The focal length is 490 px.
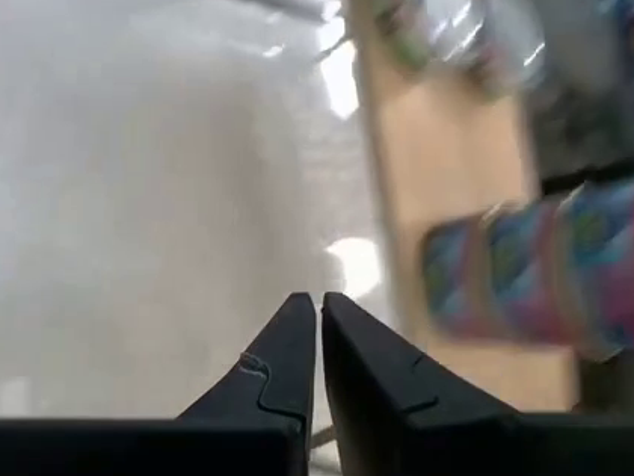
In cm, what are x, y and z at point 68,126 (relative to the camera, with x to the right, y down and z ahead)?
(-16.8, -7.6, 31.9)

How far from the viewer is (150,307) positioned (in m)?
0.339

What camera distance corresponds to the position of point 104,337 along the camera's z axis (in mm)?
314

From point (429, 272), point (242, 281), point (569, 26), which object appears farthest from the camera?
point (569, 26)

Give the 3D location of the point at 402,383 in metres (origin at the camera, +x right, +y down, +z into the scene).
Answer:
(0.011, 0.020, 0.068)

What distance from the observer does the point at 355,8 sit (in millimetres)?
310

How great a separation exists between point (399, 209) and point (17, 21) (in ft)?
0.910

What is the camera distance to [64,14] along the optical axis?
12.91 inches

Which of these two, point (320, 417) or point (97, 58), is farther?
point (320, 417)

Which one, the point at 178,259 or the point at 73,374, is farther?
the point at 178,259

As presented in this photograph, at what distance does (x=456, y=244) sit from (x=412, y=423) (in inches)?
9.15

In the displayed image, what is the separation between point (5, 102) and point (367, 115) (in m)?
0.228

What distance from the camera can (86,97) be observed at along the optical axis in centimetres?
33.0

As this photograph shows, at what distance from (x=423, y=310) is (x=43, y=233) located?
0.239m

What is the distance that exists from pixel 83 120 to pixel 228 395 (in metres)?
0.321

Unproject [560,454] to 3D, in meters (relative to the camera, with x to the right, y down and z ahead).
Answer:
(0.017, 0.015, 0.036)

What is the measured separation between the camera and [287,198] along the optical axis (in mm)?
448

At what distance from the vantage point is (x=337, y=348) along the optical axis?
3.51 inches

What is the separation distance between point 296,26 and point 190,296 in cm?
29.8

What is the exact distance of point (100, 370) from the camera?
30.8 centimetres

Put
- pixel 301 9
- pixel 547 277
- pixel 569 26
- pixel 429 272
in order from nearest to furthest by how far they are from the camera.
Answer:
1. pixel 547 277
2. pixel 429 272
3. pixel 301 9
4. pixel 569 26

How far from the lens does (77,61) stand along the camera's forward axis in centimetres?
33.0

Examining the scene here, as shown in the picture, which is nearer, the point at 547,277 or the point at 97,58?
the point at 547,277
